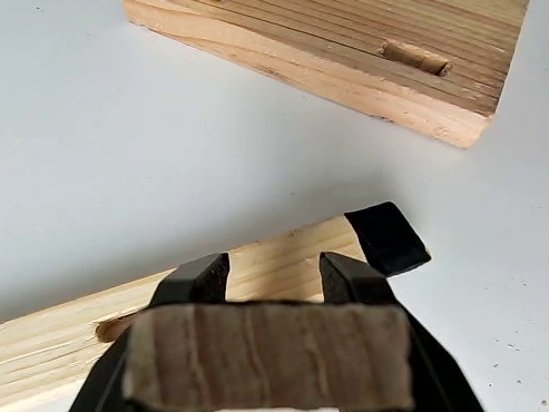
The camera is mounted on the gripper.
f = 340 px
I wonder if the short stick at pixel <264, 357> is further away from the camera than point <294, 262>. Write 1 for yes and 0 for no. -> 0
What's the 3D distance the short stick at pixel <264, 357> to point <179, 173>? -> 15.1 centimeters.
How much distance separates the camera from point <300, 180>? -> 18.9 centimeters.
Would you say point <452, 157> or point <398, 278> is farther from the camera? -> Point <452, 157>.
